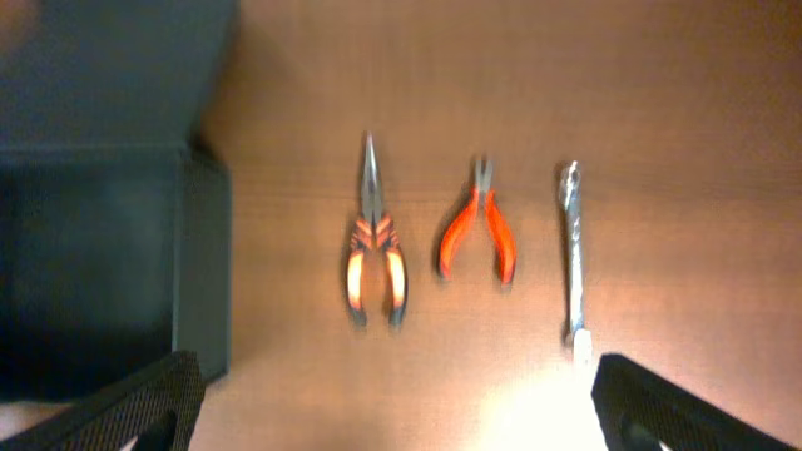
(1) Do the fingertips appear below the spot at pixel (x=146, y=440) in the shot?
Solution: No
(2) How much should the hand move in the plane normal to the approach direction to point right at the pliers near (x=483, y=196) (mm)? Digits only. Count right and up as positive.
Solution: (75, -58)
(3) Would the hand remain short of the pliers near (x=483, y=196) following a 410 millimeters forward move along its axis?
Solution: No
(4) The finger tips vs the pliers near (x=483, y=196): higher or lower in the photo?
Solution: Lower
